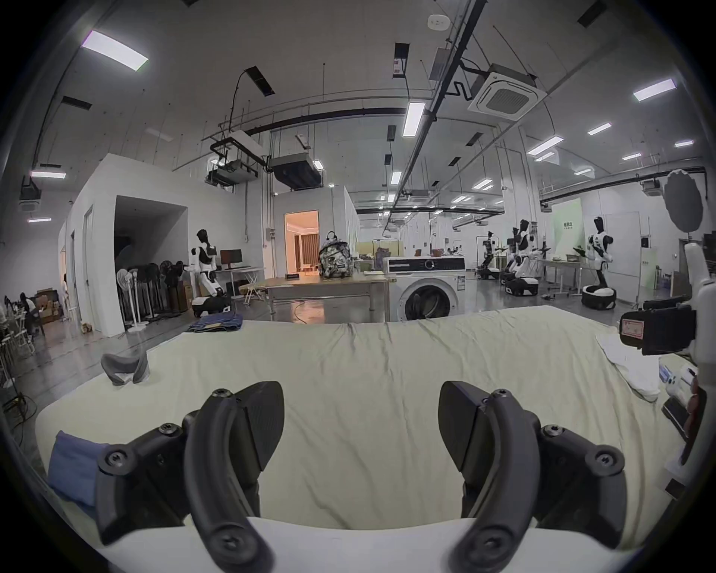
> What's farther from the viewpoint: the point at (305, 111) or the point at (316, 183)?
The point at (316, 183)
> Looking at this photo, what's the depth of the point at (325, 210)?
6.12 m
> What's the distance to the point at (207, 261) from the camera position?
3.03 m
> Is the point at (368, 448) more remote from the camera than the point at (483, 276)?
No
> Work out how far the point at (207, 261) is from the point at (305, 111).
4.43 m
